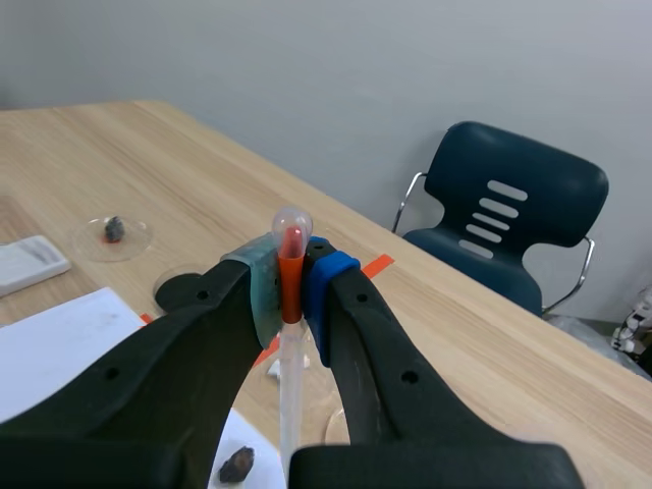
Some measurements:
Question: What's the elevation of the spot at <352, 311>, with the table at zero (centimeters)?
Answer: 27.4 cm.

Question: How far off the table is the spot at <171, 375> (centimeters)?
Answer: 27.1 cm.

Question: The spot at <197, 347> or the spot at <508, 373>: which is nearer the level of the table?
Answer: The spot at <508, 373>.

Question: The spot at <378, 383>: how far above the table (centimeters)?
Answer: 27.8 cm.

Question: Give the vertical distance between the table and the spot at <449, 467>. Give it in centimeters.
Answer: 29.2 cm.

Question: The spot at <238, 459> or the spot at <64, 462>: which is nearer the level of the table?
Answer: The spot at <238, 459>.

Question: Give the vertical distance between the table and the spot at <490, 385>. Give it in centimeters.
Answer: 0.0 cm.

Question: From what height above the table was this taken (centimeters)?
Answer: 33.0 cm.

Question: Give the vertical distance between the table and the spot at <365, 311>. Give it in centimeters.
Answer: 27.5 cm.

